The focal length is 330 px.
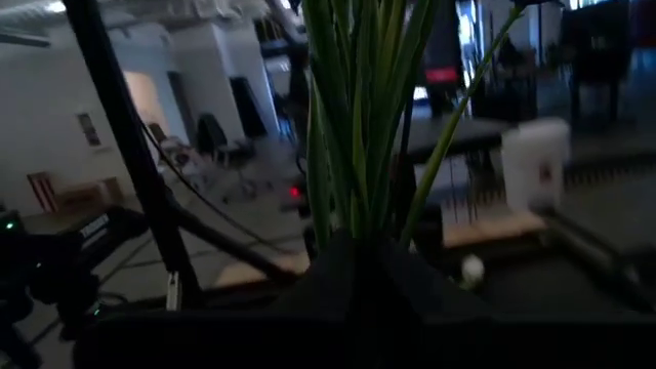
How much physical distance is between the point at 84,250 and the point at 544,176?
2.65 metres

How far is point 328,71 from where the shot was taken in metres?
0.10

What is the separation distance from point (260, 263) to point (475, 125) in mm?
892

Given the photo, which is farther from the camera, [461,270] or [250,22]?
[250,22]

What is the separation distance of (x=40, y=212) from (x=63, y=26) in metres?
2.67

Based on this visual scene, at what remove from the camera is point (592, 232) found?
6.855 ft

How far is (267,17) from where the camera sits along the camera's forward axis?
15.322 feet

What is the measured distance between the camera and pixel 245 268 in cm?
79.5

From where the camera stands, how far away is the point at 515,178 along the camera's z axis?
2.45m

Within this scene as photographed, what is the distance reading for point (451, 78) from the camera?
38.34 inches

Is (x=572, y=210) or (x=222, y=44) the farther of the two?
(x=222, y=44)

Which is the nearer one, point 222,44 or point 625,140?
point 625,140

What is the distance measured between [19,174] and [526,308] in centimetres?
634.0

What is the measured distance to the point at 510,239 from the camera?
67.5 centimetres

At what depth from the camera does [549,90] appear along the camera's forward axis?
161.94 inches

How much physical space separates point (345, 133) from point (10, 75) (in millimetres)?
6275

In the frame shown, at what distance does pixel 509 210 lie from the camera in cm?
257.3

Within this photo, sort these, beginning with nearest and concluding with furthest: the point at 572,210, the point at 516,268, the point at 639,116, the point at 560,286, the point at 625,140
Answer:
the point at 560,286 < the point at 516,268 < the point at 572,210 < the point at 625,140 < the point at 639,116

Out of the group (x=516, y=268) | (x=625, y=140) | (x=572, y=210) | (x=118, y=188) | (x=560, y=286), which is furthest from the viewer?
(x=118, y=188)

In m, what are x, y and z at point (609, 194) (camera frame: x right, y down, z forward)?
(2.120, 0.067, 2.501)

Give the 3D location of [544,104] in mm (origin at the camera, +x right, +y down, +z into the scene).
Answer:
(2698, -1026, 4153)

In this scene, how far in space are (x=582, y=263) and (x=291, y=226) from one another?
2.48 m

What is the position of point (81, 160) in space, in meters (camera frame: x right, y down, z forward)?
(-3.647, -0.366, 4.814)
